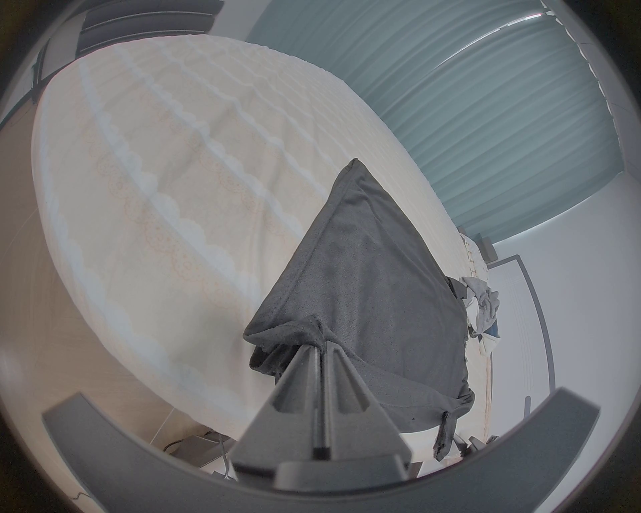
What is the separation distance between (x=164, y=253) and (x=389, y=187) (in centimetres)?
43.5

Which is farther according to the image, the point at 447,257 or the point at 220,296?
the point at 447,257

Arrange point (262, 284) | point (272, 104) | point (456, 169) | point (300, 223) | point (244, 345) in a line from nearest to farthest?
point (244, 345) < point (262, 284) < point (300, 223) < point (272, 104) < point (456, 169)

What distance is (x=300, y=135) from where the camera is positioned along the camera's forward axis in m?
0.235

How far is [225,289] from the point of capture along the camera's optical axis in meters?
0.110

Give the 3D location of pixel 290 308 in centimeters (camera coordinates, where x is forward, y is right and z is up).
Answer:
(13.1, -2.2, -4.0)

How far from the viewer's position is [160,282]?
3.32 inches

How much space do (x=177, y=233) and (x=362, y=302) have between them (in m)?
0.178

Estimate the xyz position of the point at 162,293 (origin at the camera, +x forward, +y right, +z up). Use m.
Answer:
(0.083, -0.096, -0.023)

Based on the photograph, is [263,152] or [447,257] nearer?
[263,152]

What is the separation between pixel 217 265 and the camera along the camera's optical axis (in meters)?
0.112

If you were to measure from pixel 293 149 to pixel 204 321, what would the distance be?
0.737 ft

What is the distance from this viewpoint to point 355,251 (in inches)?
7.94

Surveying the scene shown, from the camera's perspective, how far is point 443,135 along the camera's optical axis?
102.0 centimetres

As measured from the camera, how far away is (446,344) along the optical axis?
0.292 m

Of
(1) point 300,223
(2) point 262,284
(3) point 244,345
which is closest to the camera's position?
(3) point 244,345

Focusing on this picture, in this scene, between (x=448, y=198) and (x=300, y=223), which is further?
(x=448, y=198)

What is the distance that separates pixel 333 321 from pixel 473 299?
692 millimetres

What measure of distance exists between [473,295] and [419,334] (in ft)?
1.739

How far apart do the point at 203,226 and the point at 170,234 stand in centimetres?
2.5

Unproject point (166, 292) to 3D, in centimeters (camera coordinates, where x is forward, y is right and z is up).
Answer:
(8.5, -9.5, -2.2)

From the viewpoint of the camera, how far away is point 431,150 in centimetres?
114.6

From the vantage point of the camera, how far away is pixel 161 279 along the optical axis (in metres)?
0.085
